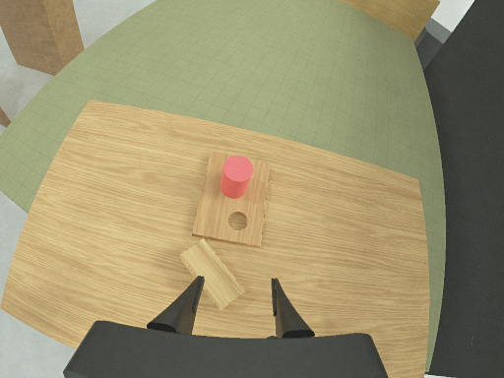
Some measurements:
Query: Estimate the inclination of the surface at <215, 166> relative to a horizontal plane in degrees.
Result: 0
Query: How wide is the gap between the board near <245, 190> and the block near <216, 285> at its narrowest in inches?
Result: 0.3
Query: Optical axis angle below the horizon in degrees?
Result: 62
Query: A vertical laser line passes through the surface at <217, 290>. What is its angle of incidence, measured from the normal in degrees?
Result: 1
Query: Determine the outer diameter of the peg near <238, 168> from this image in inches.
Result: 1.4
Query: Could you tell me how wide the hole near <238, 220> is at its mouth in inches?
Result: 1.0
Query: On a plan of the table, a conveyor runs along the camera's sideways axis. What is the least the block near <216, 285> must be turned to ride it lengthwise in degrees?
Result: 50
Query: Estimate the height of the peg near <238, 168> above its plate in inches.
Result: 1.8
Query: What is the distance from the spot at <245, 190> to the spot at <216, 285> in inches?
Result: 4.8
